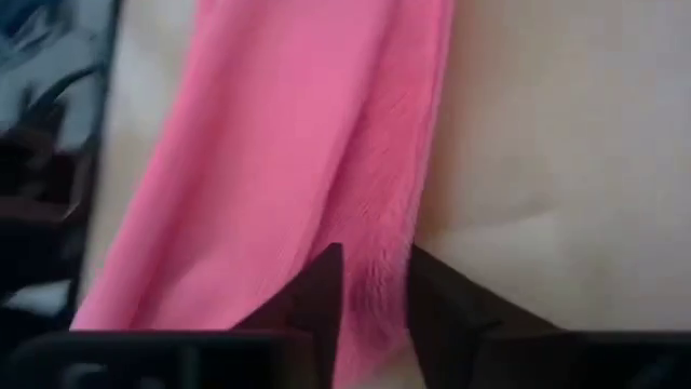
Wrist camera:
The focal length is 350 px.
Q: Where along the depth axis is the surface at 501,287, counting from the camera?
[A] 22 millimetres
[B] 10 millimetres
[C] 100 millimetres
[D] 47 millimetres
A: C
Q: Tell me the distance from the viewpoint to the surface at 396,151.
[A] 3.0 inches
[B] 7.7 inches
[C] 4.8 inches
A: C
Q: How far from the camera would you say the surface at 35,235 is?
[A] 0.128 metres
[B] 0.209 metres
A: B
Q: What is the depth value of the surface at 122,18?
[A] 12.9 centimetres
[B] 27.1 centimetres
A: B
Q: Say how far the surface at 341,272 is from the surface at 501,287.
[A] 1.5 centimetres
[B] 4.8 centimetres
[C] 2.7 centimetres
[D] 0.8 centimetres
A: B
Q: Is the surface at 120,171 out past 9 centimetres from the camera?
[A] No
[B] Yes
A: B
